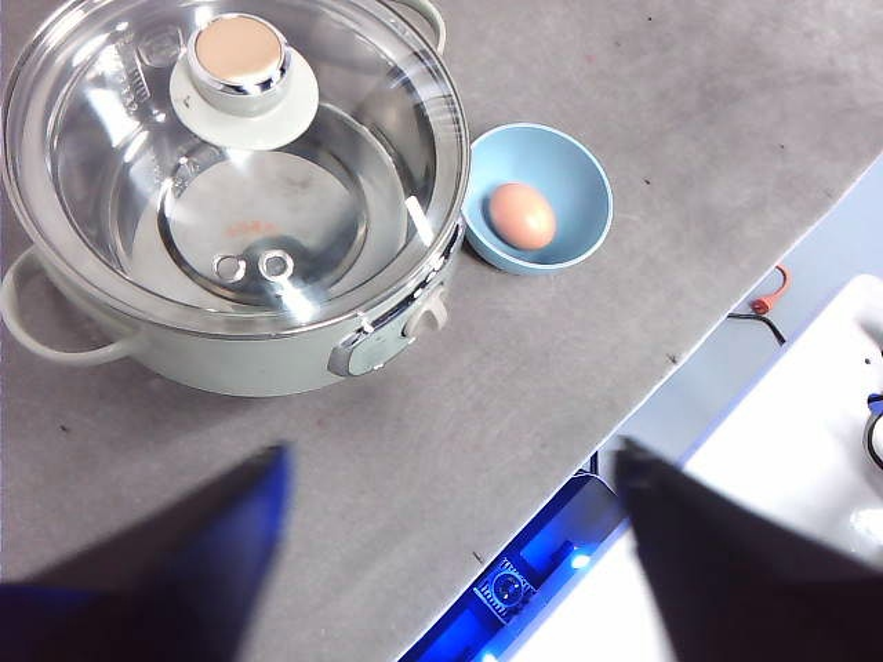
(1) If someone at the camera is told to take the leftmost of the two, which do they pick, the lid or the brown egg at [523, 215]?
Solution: The lid
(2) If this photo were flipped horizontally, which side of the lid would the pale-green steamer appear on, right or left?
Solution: Right
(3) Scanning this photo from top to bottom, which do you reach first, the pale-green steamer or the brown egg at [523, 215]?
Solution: The brown egg
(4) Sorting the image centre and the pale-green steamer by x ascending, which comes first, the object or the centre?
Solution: The object
